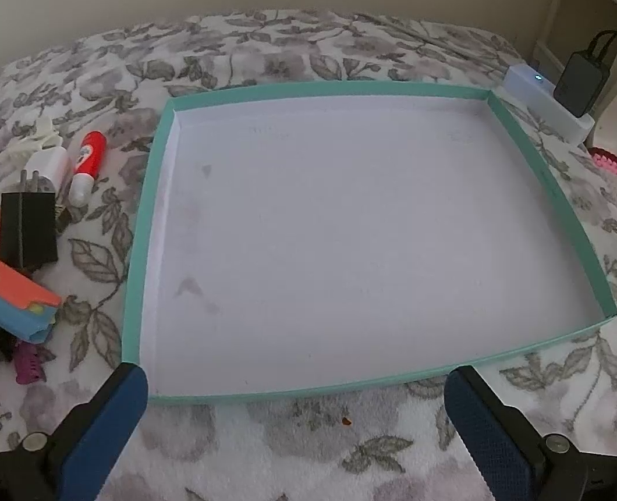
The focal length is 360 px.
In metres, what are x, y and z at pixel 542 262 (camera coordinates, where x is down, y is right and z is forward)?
(0.007, 0.168, 0.217)

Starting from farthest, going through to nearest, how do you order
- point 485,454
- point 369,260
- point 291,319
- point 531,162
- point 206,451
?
point 531,162
point 369,260
point 291,319
point 206,451
point 485,454

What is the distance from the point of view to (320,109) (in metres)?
0.290

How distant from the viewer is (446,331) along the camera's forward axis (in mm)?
190

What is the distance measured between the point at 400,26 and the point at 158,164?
0.385 meters

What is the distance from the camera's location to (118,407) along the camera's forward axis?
0.080 m

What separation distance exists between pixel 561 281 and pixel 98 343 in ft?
1.015

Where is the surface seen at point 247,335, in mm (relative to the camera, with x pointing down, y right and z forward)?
(46, -33, 188)

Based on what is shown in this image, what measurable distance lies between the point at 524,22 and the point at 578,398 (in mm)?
594

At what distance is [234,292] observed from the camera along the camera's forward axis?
7.94 inches

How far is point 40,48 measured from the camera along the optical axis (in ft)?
1.480

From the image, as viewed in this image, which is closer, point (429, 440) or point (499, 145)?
point (429, 440)

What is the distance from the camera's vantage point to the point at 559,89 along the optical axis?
0.286 metres

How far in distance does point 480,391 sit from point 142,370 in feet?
0.320

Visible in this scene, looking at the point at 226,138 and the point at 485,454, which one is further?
the point at 226,138

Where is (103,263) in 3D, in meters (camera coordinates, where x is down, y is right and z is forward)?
(0.008, -0.138, 0.214)

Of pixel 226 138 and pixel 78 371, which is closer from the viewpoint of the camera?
pixel 78 371

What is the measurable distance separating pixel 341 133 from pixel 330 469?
9.33 inches

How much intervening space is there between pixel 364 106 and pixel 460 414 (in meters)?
0.265

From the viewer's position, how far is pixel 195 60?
32.9 cm

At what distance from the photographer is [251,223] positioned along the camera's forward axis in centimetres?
22.7

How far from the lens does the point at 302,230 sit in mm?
225

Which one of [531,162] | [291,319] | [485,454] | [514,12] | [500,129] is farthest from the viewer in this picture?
[514,12]
